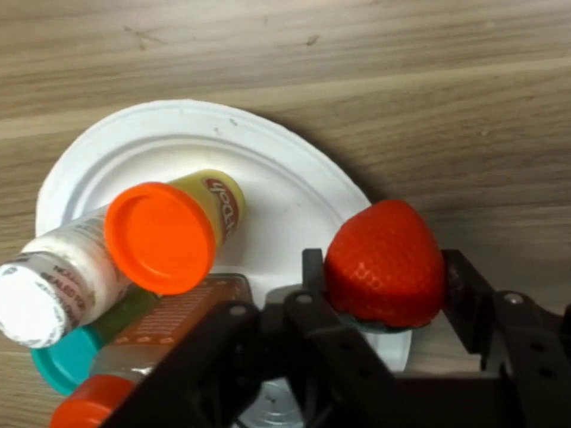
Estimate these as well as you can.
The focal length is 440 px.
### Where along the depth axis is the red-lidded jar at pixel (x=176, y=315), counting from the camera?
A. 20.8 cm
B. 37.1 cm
A

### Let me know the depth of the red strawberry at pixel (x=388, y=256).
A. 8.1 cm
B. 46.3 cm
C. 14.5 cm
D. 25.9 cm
C

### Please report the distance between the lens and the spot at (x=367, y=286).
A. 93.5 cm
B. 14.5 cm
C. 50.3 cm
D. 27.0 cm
B

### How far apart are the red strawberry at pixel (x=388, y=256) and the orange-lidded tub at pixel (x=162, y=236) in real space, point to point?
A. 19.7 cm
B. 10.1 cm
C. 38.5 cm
B

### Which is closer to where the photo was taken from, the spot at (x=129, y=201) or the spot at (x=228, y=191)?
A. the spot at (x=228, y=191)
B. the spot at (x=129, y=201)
B

